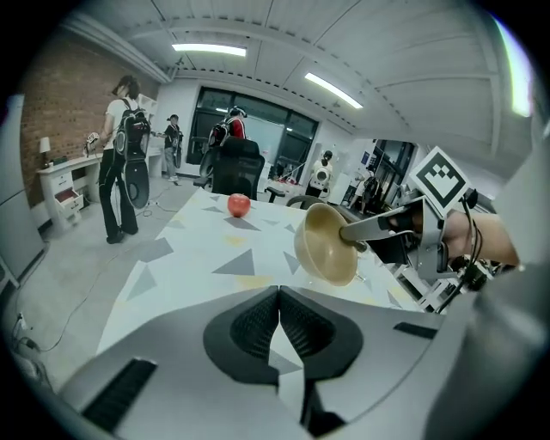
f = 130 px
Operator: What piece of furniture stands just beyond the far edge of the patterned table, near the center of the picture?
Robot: It is a black office chair.
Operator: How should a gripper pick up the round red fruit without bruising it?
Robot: Gently, around its sides
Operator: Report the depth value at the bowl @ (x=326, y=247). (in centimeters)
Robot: 20.2
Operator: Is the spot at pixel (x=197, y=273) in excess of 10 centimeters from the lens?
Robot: Yep
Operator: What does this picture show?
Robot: A fisheye view over a gripper's jaws shows a table with a red apple and a tan bowl held by another gripper, while several people work in the room behind.
